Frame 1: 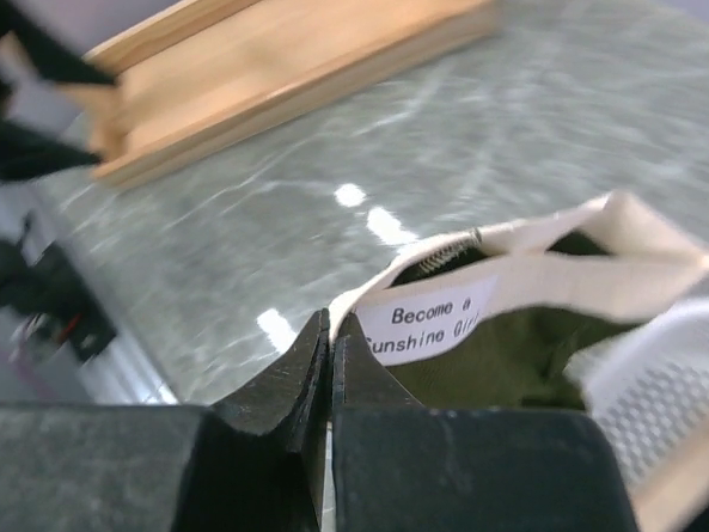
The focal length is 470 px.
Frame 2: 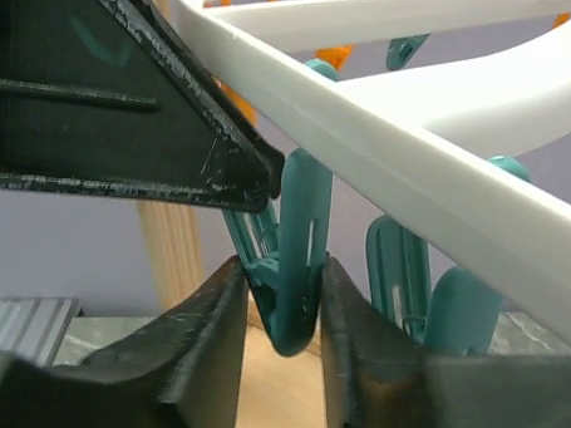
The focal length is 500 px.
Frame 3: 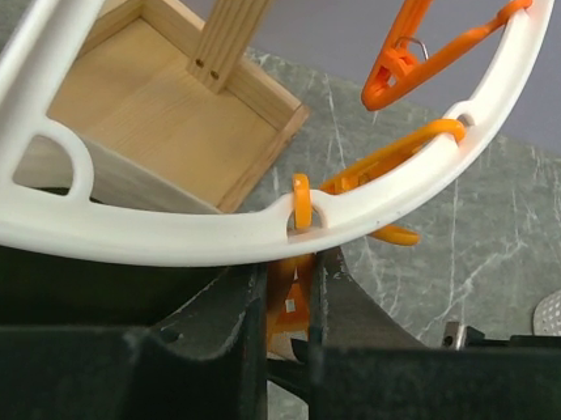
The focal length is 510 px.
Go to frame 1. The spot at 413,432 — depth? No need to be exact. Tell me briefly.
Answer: The spot at 413,432 sits 3 cm from the camera.
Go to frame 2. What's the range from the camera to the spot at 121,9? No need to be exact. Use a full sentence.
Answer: Relative to the camera, the spot at 121,9 sits at a depth of 11 cm.
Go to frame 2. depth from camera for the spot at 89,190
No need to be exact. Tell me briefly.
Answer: The depth of the spot at 89,190 is 12 cm.
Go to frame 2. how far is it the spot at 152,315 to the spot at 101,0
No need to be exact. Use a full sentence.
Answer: The spot at 152,315 and the spot at 101,0 sit about 61 cm from each other.
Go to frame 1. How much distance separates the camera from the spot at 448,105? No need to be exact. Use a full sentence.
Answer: The estimated depth of the spot at 448,105 from the camera is 56 cm.
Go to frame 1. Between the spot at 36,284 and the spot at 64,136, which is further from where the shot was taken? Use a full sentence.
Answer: Of the spot at 64,136 and the spot at 36,284, the one farther from the camera is the spot at 64,136.
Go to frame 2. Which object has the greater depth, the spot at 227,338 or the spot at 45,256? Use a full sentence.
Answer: Depth comparison of the spot at 227,338 and the spot at 45,256: the farther is the spot at 45,256.
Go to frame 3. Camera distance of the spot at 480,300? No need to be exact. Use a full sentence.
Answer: The range from the camera to the spot at 480,300 is 64 cm.
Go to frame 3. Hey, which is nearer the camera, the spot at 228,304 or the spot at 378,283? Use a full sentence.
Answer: Comparing how far the spot at 228,304 and the spot at 378,283 are from the camera, the nearer is the spot at 228,304.
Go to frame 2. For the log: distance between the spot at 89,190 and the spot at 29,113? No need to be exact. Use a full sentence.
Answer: Taking depth into account, the spot at 89,190 and the spot at 29,113 are 2 cm apart.
